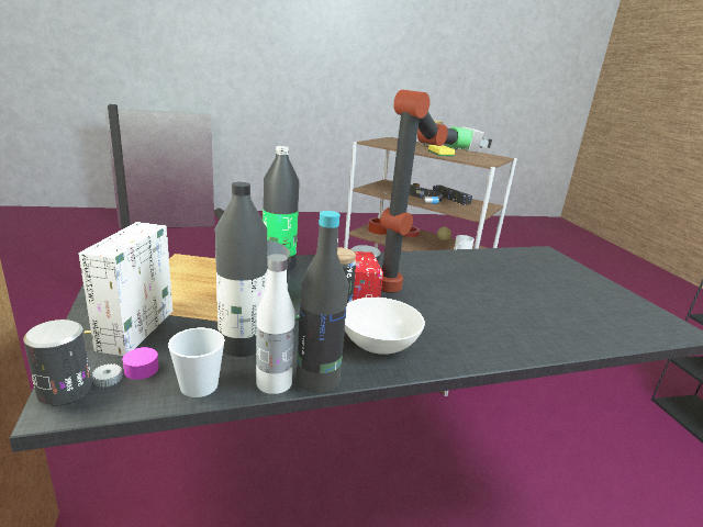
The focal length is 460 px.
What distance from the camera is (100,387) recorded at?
29.01 inches

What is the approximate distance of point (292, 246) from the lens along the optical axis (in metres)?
1.186

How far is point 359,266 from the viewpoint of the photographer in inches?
42.31

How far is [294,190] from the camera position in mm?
1128

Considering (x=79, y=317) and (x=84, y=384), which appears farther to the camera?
(x=79, y=317)

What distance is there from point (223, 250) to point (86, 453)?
1338 millimetres

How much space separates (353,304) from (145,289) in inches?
15.66

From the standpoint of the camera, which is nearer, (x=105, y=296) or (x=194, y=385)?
(x=194, y=385)

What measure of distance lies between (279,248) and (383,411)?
3.719ft

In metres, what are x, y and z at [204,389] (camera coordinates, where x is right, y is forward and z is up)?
(-0.233, 0.731, -0.200)

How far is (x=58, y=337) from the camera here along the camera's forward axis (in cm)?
66.4

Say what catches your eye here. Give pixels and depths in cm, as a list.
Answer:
- gear (107, 376): 74.1 cm
- bottle (275, 329): 71.0 cm
- cylinder (141, 363): 75.8 cm
- can (58, 361): 66.2 cm

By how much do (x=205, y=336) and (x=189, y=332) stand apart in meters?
0.027

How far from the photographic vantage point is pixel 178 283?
1.084 m

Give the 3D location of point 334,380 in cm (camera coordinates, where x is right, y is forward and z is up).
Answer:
(-2.9, 77.4, -19.7)

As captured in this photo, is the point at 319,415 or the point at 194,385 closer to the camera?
the point at 194,385

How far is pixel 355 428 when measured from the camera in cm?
186.9

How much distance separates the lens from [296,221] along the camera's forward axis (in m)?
1.169
